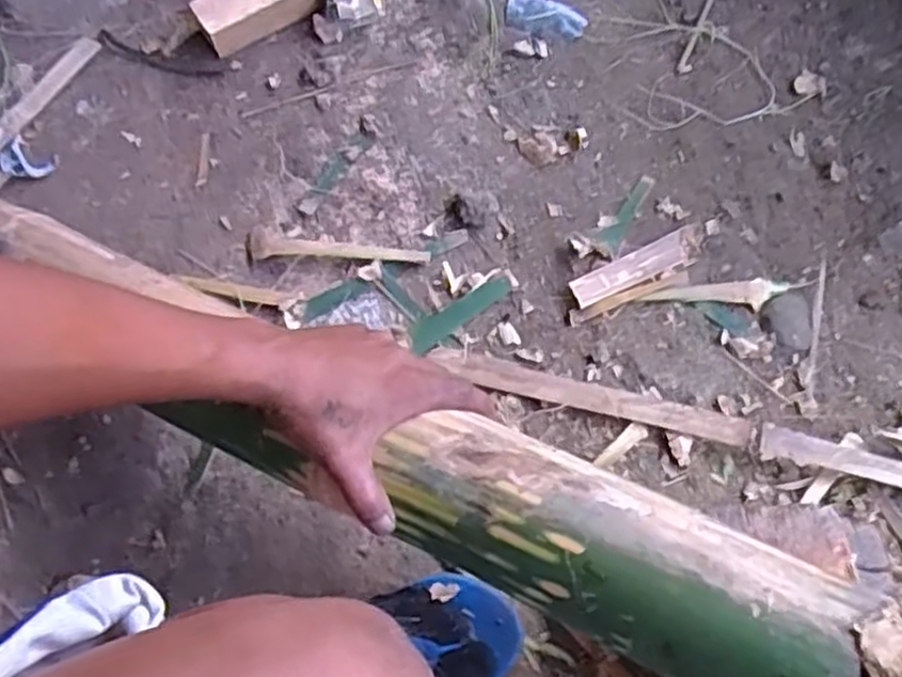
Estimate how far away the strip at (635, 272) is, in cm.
74.8
